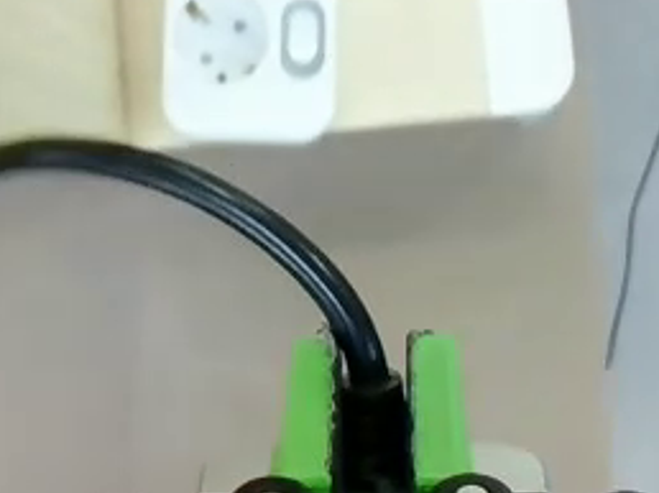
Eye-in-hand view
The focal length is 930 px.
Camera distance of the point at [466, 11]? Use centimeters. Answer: 40.2 cm.
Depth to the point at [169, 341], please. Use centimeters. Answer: 46.0 cm.
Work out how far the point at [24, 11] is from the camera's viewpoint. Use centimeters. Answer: 24.6 cm.
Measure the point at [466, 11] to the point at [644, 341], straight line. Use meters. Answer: 1.140 m.
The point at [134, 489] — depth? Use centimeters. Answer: 46.6 cm.
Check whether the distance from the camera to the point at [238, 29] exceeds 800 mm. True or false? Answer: False.
